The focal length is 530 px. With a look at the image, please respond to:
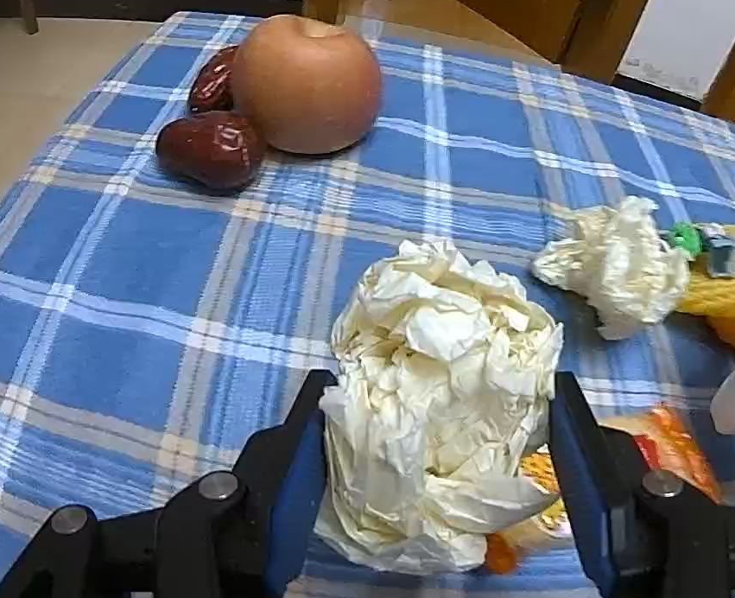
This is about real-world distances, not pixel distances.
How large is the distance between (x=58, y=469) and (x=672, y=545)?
0.173 meters

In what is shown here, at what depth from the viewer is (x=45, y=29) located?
1.394 metres

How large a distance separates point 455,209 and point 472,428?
0.166 meters

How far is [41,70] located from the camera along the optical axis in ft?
4.103

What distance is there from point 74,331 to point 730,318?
0.921 ft

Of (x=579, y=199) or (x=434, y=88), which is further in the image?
(x=434, y=88)

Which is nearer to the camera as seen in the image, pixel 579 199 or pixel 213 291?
pixel 213 291

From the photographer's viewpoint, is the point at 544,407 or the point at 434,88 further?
the point at 434,88

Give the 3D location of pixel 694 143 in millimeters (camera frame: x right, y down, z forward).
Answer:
(246, -115, 335)

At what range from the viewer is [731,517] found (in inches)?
2.56

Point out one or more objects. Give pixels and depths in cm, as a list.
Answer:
- crumpled paper ball (442,411): 10.0 cm
- apple (308,83): 22.1 cm
- tablecloth (127,282): 20.0 cm
- dates (213,148): 22.0 cm

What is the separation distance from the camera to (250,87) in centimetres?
22.5

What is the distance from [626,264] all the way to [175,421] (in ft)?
0.569

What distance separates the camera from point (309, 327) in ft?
0.657

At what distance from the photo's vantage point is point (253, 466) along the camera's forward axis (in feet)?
0.292

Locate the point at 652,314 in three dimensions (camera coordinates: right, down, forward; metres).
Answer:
(0.105, 0.008, 0.178)

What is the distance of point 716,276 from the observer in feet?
0.688

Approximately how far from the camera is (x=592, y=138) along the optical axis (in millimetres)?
311
